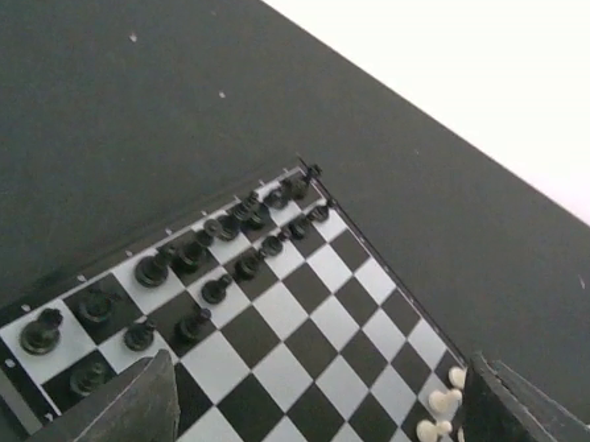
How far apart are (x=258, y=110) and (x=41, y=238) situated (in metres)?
0.233

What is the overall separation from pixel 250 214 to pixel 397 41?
1.223 ft

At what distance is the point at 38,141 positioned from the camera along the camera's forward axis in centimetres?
33.2

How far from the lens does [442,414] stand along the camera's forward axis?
376 millimetres

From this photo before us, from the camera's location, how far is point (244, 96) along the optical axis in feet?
1.545

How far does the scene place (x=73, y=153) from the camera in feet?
1.119

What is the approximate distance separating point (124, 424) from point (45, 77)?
34.9 cm

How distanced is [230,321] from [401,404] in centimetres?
13.8

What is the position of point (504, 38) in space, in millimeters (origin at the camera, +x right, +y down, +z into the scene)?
(253, -220, 605)

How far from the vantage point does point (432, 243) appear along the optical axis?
512 mm

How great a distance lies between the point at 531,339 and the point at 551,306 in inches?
3.13

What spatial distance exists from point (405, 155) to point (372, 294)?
0.735 feet

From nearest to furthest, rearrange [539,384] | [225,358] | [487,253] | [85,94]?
1. [225,358]
2. [85,94]
3. [539,384]
4. [487,253]

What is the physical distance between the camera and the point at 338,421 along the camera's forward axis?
32.6cm

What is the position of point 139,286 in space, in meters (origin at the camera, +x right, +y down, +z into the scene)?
(-0.089, 0.038, 0.301)

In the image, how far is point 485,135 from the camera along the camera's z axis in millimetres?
712

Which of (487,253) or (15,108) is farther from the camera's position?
(487,253)

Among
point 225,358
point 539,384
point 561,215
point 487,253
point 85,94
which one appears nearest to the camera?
point 225,358

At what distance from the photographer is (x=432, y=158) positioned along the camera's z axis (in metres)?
0.605

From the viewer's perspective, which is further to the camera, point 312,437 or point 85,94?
point 85,94

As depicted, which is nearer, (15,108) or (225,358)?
(225,358)

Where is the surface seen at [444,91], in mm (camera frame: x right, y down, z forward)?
(197, -171, 670)

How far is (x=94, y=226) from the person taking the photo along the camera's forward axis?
322mm
